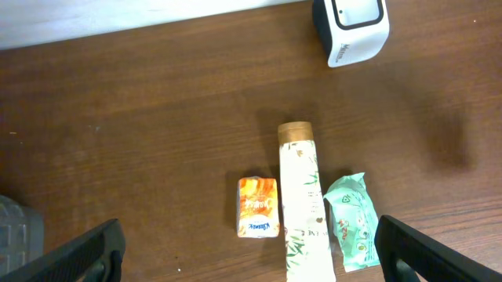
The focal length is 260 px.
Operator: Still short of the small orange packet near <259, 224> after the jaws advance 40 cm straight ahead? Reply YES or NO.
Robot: NO
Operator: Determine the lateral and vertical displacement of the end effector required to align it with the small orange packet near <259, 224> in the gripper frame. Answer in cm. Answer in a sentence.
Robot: It's 1.0 cm right and 17.2 cm down in the gripper's frame.
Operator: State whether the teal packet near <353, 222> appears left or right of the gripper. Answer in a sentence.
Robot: To reach the teal packet near <353, 222>, the hand has to go right.
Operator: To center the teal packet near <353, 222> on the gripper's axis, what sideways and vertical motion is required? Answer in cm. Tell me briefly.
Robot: Move the gripper 12.6 cm right and 15.5 cm down.
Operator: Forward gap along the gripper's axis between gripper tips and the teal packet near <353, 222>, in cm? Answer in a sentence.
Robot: The along-axis distance from the fingertips to the teal packet near <353, 222> works out to 16.7 cm.
